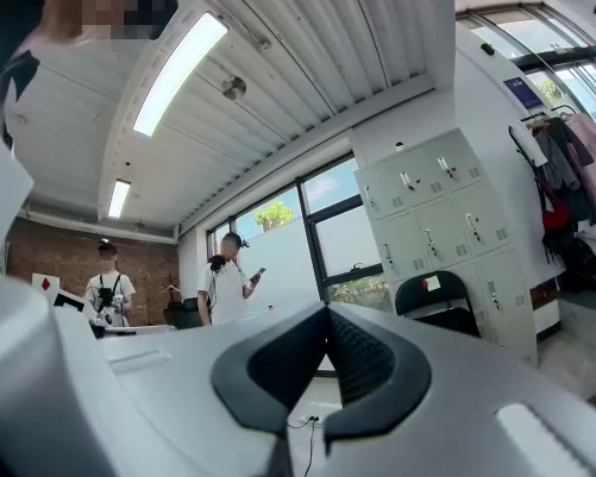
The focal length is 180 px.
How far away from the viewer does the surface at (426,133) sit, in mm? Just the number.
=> 1339
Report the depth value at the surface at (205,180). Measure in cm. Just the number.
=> 281
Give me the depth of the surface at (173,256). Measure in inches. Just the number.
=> 162
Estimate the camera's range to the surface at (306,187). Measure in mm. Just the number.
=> 2588
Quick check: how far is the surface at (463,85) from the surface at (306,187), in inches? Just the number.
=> 97
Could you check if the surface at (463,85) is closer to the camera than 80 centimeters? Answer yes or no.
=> No
